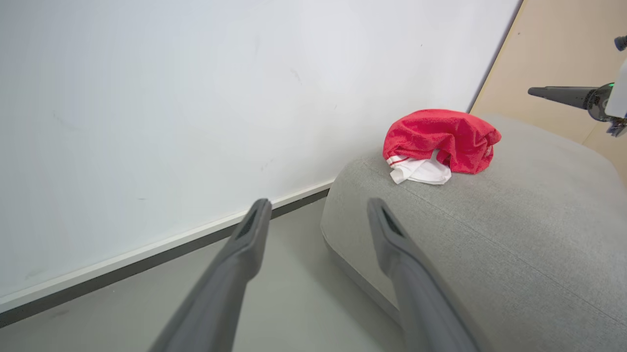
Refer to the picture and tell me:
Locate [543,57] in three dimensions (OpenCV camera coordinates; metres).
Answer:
(1.167, -0.660, 1.134)

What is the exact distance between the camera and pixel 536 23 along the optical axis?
111.5cm

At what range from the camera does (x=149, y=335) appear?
0.437 meters

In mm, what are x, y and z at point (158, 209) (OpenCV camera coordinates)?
(-331, 48, 502)

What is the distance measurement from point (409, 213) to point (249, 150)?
0.387m

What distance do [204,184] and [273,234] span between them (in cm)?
25.9

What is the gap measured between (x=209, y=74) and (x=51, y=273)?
0.478 metres

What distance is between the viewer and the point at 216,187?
56.9cm

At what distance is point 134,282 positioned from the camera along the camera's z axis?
1.701 feet

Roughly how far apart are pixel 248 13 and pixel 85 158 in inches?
14.61

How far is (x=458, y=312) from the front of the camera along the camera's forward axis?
0.189 feet

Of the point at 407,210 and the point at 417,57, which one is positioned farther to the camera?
the point at 417,57

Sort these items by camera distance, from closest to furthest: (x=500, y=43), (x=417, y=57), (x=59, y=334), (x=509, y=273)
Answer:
1. (x=509, y=273)
2. (x=59, y=334)
3. (x=417, y=57)
4. (x=500, y=43)

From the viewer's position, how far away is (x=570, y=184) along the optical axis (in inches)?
17.56

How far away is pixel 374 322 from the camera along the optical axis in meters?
0.544

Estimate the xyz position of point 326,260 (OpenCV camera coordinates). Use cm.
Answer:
(3.6, 20.7, 66.9)

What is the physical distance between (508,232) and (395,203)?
0.170 metres

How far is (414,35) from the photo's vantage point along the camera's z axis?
0.754m

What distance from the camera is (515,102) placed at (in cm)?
128.4

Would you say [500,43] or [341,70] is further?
[500,43]

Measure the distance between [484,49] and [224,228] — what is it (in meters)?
1.515

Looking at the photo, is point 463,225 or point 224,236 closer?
point 463,225

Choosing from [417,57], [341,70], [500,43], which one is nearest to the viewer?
[341,70]
